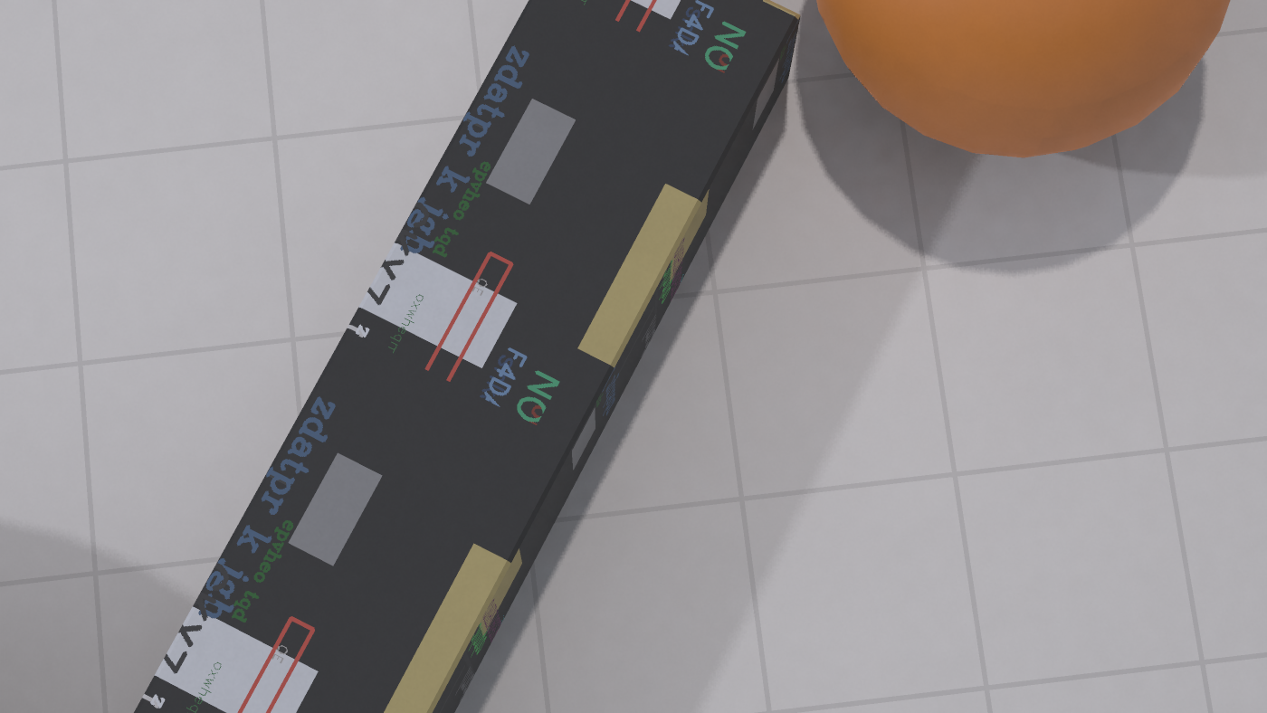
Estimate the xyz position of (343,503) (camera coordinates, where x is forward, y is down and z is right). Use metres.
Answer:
(0.483, 0.026, -0.052)

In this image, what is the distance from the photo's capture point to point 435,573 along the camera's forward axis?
48.0 cm

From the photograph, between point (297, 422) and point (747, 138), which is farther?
point (747, 138)

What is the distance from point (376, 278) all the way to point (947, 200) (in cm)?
11.9

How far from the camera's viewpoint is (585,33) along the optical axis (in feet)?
1.66

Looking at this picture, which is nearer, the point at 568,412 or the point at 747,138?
the point at 568,412

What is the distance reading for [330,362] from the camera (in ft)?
1.60

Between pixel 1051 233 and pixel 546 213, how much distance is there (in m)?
0.11

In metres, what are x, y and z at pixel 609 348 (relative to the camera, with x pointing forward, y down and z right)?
(0.490, -0.001, -0.004)

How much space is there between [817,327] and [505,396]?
0.07 metres

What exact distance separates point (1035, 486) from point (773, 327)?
6.0 cm

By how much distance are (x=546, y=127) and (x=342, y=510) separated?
0.266ft

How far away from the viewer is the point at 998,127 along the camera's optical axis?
1.617 ft

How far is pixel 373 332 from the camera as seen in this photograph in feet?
1.61

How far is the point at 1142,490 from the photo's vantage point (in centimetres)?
52.2

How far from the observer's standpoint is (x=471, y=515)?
19.00 inches

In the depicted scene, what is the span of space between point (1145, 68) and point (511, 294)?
122 mm

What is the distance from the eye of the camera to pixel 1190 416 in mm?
526

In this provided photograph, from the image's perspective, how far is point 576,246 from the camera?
495mm

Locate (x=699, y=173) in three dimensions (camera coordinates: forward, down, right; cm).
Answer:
(49.8, -3.4, 1.2)

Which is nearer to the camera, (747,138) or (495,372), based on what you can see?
(495,372)
